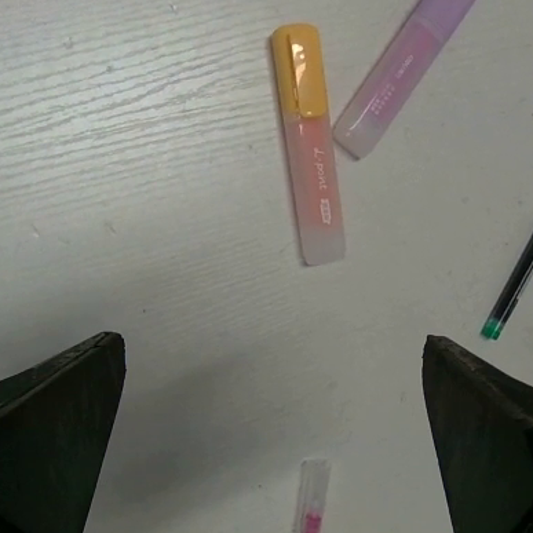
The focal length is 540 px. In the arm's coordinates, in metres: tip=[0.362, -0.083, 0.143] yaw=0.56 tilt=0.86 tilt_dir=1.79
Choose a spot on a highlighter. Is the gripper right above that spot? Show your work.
Highlighter: pixel (298, 64)
Going straight down, the gripper lands at: (188, 297)
Gap right in the image ≈ 0.050 m
Gap up in the image ≈ 0.112 m
Image right, in the arm's axes = (cos(yaw), sin(yaw)) = (cos(0.56), sin(0.56)) = (0.847, 0.531)
Image up, in the arm's axes = (-sin(yaw), cos(yaw)) = (-0.531, 0.847)
Move = gap right × image right + gap up × image up = 0.050 × (0.847, 0.531) + 0.112 × (-0.531, 0.847) = (-0.017, 0.121) m
Goal = tip + move = (0.362, -0.083) + (-0.017, 0.121) = (0.345, 0.038) m
Length of the move = √((-0.017)² + 0.121²) = 0.122 m
Lined up (within 0.02 m)? 0.122 ≥ 0.02, so no
